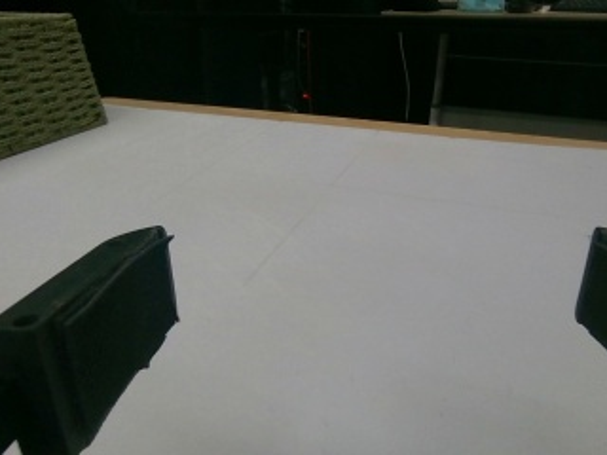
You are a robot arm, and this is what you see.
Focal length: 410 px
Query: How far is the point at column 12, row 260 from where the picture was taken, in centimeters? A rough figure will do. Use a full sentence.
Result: The distance between the lens and the point at column 12, row 260 is 27 centimeters.
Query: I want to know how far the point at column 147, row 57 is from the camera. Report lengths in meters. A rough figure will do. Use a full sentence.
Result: In this image, the depth of the point at column 147, row 57 is roughly 1.43 meters.
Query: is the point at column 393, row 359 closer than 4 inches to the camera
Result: No.
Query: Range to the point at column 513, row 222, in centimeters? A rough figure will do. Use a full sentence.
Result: The point at column 513, row 222 appears at a camera distance of 27 centimeters.
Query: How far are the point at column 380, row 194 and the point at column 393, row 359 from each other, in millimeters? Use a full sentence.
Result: The segment joining the point at column 380, row 194 and the point at column 393, row 359 has a length of 160 millimeters.
